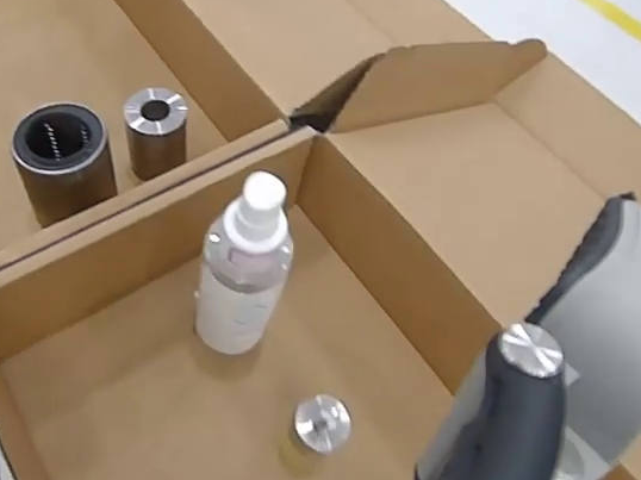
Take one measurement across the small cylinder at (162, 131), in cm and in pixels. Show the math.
True size ~ 3.6 cm
Endpoints: (127, 136), (186, 129)
Size in pixels = sqrt((186 - 127)**2 + (136 - 129)**2) = 59 px
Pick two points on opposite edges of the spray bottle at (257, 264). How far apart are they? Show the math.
True size ~ 3.9 cm
Endpoints: (201, 256), (289, 270)
Size in pixels = sqrt((289 - 201)**2 + (270 - 256)**2) = 89 px
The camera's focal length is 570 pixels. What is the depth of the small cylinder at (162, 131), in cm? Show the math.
Distance = focal length * true size / size in pixels = 570 * 3.6 / 59 = 34.8 cm
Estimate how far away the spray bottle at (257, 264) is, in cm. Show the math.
Distance = focal length * true size / size in pixels = 570 * 3.9 / 89 = 25.0 cm
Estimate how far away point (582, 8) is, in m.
1.70
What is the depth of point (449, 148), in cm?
37.4
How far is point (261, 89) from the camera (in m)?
0.35
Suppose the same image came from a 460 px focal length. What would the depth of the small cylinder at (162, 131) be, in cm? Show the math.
Distance = focal length * true size / size in pixels = 460 * 3.6 / 59 = 28.1 cm
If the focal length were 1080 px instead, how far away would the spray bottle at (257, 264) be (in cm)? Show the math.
Distance = focal length * true size / size in pixels = 1080 * 3.9 / 89 = 47.3 cm
